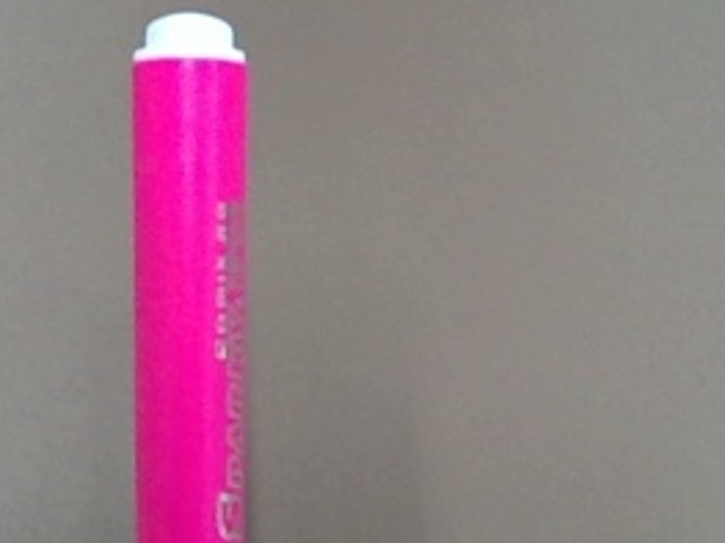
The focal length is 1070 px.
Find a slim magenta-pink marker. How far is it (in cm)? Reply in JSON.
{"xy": [194, 78], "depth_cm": 13.6}
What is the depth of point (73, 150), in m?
0.314
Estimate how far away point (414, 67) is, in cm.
35.3
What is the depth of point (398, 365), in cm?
30.8
